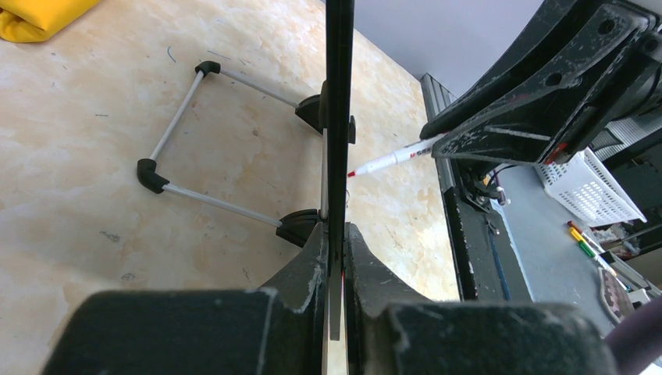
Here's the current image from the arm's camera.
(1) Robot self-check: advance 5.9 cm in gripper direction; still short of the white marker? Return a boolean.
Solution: True
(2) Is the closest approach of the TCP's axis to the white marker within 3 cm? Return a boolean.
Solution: False
